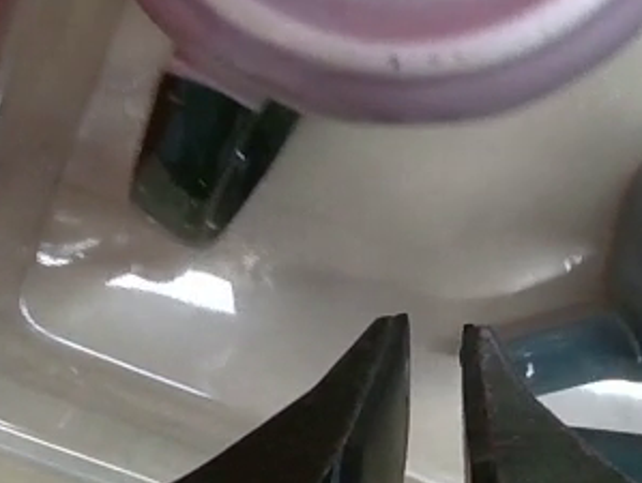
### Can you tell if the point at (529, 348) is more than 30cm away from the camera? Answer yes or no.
no

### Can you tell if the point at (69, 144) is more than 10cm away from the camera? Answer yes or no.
yes

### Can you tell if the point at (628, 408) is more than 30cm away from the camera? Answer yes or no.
no

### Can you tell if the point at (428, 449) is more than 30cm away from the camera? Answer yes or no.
no

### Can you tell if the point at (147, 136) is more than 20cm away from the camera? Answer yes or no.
no

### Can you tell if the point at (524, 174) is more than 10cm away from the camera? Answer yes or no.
yes

